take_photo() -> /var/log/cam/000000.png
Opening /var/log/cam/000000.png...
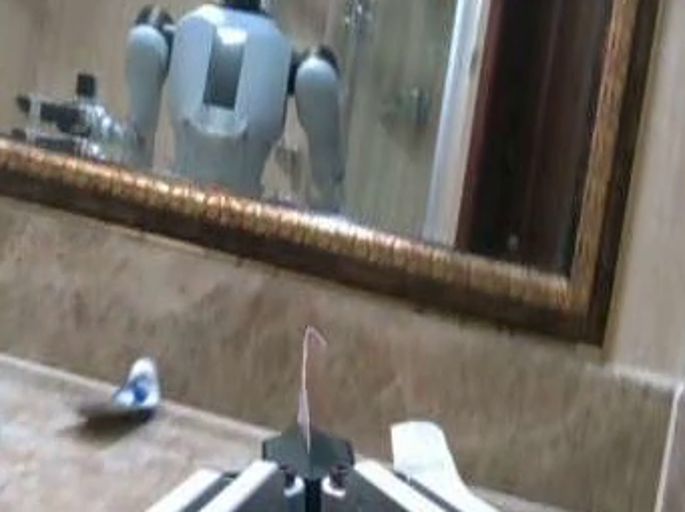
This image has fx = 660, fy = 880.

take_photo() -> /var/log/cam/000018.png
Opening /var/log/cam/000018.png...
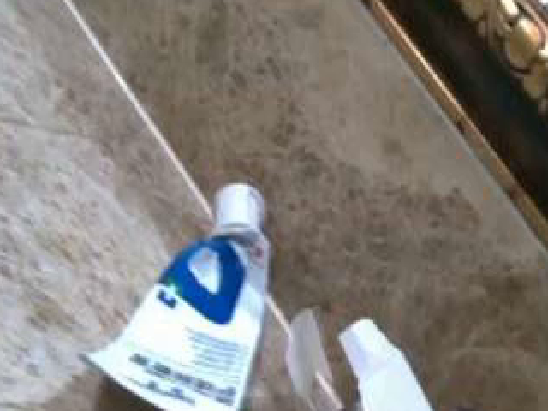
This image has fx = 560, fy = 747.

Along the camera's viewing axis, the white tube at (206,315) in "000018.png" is 26.0 cm out.
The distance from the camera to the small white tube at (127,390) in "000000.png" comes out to 64.0 cm.
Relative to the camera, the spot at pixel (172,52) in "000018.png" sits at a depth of 34.1 cm.
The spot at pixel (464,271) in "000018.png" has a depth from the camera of 26.8 cm.
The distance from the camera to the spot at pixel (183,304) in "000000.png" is 68.8 cm.
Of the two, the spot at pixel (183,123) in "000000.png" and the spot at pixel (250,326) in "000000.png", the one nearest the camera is the spot at pixel (250,326) in "000000.png".
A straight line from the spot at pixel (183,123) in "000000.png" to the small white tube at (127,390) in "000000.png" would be 91.5 cm long.
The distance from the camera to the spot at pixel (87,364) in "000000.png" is 68.7 cm.
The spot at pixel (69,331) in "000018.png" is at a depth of 21.6 cm.
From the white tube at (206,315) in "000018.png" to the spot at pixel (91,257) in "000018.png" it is 5.0 cm.
